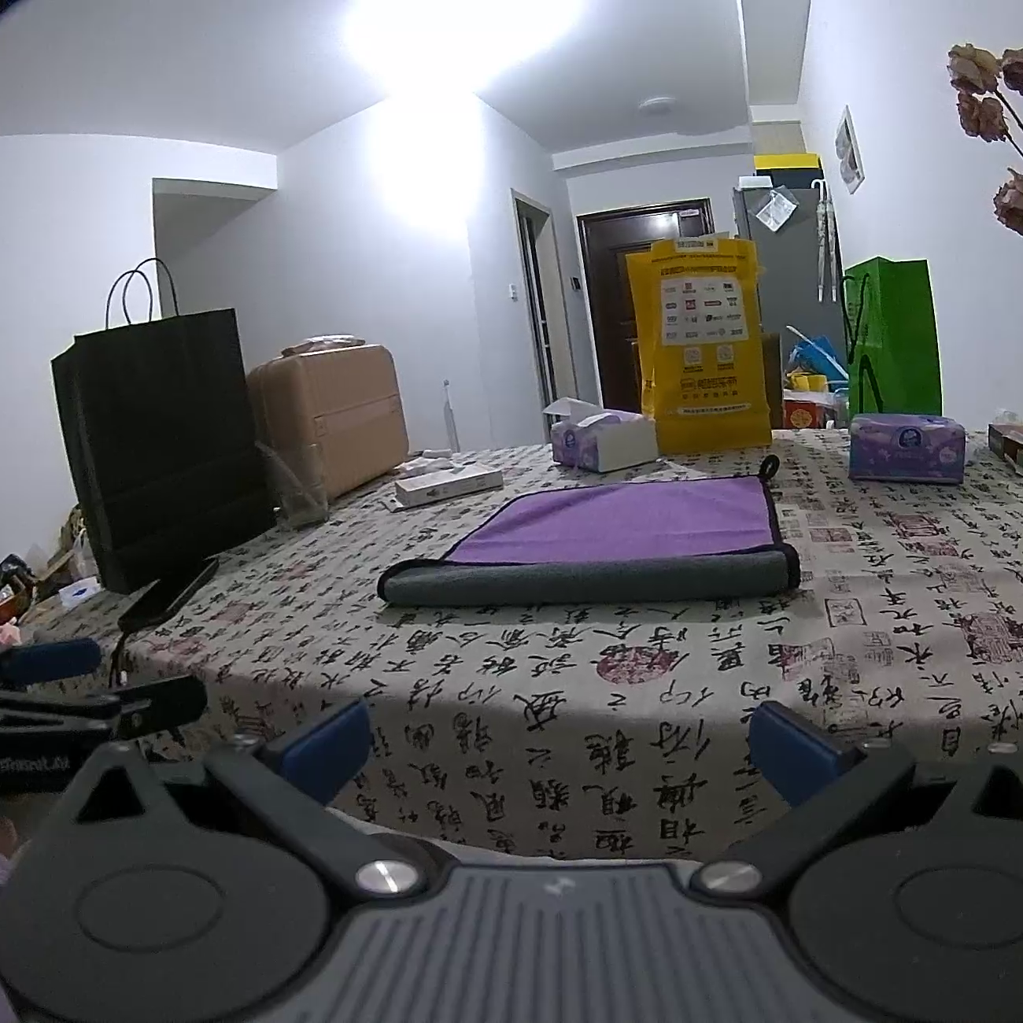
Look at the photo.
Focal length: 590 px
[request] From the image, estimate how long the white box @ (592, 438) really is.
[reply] about 159 mm
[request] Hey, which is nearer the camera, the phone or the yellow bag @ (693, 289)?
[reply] the phone
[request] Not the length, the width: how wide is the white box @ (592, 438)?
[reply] about 84 mm
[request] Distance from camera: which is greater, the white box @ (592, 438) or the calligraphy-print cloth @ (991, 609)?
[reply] the white box
